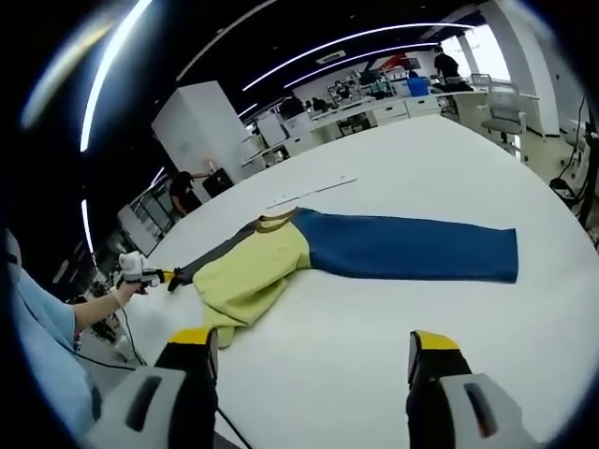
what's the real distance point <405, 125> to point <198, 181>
9.7 ft
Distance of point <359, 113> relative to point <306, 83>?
14.2 ft
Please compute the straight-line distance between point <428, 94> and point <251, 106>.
16.4 ft
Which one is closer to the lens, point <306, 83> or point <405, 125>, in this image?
point <405, 125>
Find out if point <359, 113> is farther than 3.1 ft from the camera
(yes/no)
yes
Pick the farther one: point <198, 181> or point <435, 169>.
point <198, 181>
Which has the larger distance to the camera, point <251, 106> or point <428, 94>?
point <251, 106>
